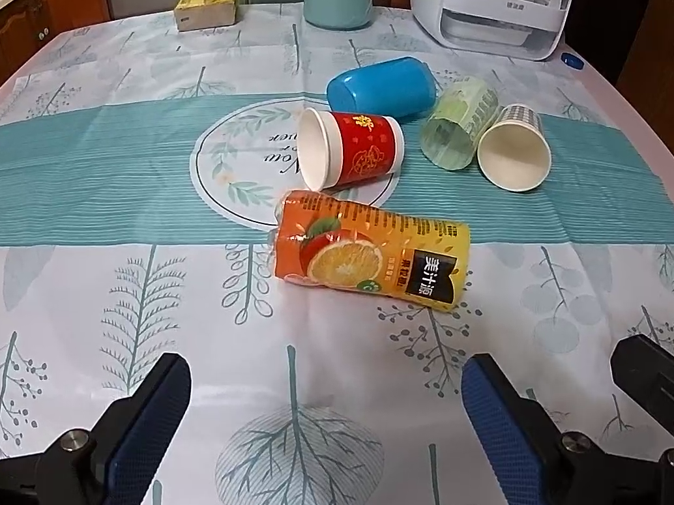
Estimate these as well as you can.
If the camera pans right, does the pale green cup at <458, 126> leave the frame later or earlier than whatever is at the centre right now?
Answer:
later
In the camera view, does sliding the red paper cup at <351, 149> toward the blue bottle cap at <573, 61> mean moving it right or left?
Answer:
right
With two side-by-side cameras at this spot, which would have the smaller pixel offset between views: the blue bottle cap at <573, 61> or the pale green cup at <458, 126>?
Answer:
the blue bottle cap
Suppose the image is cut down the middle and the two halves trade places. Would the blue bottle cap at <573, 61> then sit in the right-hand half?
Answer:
no
